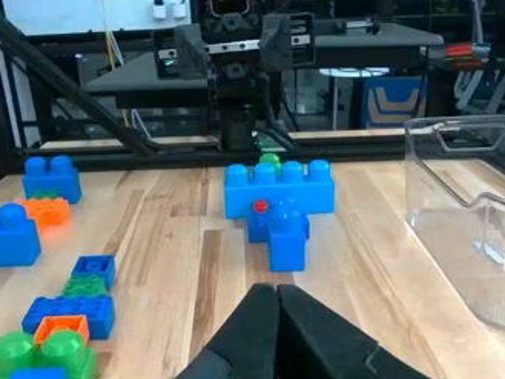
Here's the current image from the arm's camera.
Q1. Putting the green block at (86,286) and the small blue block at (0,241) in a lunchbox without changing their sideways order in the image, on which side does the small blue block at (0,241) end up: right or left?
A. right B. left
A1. B. left

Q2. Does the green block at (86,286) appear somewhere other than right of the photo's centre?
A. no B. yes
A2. B. yes

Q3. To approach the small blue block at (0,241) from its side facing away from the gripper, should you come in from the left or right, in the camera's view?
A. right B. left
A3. B. left

